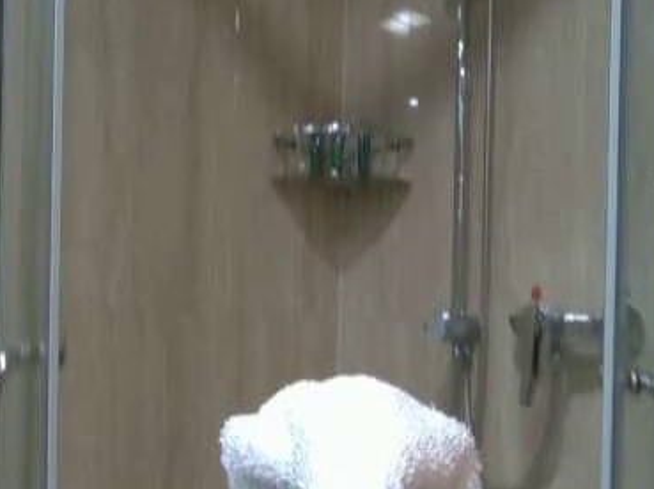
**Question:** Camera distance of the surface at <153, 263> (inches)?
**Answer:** 42.2

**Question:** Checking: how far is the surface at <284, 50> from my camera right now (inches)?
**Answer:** 51.0

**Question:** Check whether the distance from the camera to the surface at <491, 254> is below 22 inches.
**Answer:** No.

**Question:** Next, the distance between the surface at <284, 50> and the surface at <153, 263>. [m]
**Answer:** 0.473

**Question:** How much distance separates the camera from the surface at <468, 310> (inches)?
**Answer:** 42.5

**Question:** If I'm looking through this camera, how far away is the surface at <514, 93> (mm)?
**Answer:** 1054

